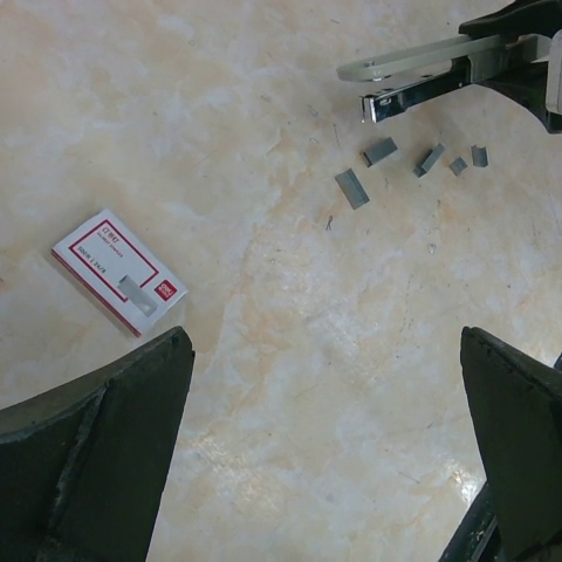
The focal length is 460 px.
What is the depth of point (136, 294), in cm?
26.3
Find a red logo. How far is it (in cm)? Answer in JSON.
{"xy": [163, 289], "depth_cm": 27.1}
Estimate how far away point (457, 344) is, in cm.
37.5
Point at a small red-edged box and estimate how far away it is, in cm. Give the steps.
Position in the image: (109, 260)
Edges: (77, 229), (163, 314)
Span in pixels = √((163 − 77)² + (314 − 229)²) = 121 px
True span ≈ 6.7 cm
Depth = focal length × true span / span in pixels = 460 × 6.7 / 121 = 25.5 cm
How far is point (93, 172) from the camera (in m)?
0.277
